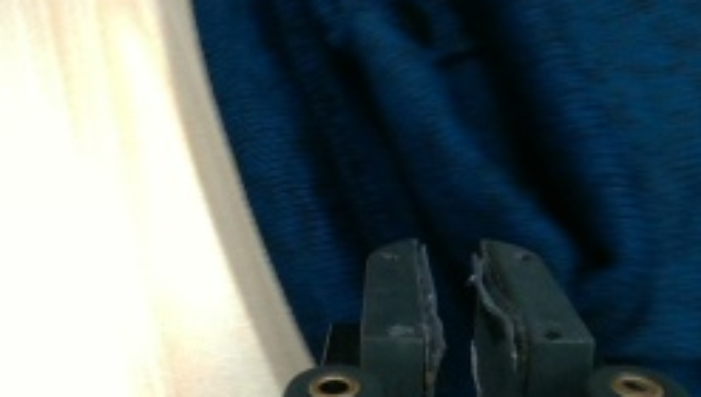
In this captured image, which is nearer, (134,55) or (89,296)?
(89,296)

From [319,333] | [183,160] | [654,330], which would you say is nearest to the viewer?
[654,330]

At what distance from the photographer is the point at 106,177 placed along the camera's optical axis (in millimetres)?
159

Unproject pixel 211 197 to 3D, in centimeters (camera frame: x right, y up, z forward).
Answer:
(-3.5, 0.0, 16.0)

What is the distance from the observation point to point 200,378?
0.454 ft

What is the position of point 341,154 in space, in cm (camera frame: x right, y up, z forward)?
(-0.2, 1.0, 15.0)

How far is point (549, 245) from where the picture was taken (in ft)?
0.38

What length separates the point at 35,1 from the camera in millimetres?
182

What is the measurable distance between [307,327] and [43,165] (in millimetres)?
79

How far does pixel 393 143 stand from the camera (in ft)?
0.47

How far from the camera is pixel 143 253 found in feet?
0.49

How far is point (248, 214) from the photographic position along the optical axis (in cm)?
15.8

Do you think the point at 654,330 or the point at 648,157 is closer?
the point at 654,330

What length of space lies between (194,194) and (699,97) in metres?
0.13

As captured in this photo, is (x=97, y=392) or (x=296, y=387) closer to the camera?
(x=296, y=387)

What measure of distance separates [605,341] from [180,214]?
10.3 cm

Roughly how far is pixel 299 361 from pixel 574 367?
0.08 metres

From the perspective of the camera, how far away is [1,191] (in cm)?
15.4

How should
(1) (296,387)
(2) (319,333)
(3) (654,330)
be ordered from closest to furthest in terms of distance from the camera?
(1) (296,387) → (3) (654,330) → (2) (319,333)

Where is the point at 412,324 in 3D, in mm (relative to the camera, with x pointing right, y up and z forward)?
(8, -16, 78)

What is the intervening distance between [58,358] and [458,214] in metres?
0.09

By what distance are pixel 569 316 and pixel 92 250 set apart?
0.11 metres

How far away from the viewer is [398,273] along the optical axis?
9.2 centimetres
